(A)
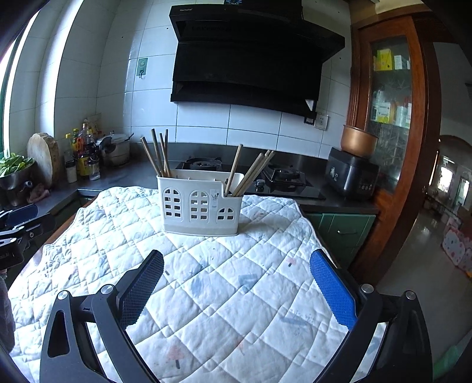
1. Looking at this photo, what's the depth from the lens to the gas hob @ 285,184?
It's 89.8 centimetres away.
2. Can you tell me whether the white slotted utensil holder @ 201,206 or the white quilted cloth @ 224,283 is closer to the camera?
The closer one is the white quilted cloth.
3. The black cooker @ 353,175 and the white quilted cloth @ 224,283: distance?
Looks like 82.0 centimetres.
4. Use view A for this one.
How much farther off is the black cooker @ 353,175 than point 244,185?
By about 39.4 centimetres.
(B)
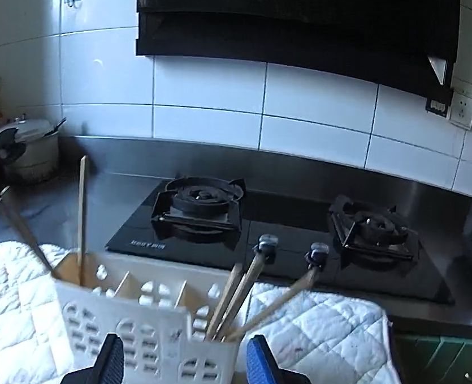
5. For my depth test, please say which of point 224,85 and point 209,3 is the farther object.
Point 224,85 is the farther one.
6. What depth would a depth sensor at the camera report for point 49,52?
Its depth is about 99.0 centimetres.
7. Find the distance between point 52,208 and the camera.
Looks like 80.3 centimetres.
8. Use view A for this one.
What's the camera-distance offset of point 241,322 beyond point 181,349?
Close to 5.7 centimetres.
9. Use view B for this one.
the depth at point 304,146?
Roughly 103.1 centimetres from the viewpoint.
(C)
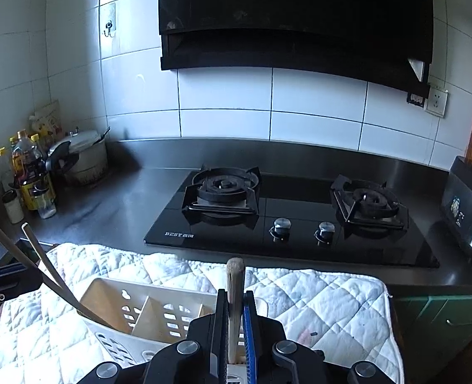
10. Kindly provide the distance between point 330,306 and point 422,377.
About 80.1 centimetres, straight-line.
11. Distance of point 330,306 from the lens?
Roughly 38.1 centimetres.
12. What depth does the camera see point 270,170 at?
93.4 centimetres from the camera.
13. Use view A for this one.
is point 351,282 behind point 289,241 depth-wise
no
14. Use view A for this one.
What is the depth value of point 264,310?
26.3 centimetres, roughly.
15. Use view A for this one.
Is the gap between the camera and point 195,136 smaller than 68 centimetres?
no
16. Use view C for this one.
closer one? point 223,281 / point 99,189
Point 223,281 is the nearer one.
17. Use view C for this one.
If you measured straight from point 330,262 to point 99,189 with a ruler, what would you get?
Roughly 77.6 centimetres in a straight line.
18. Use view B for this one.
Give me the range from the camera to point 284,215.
About 90.1 centimetres from the camera.
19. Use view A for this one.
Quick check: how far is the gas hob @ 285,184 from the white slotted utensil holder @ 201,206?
It's about 60.6 centimetres.
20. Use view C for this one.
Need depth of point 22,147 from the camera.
63.5 centimetres, roughly.
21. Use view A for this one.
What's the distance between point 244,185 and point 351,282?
Straight line: 32.3 centimetres.
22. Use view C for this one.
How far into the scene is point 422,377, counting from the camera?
About 60.9 centimetres.
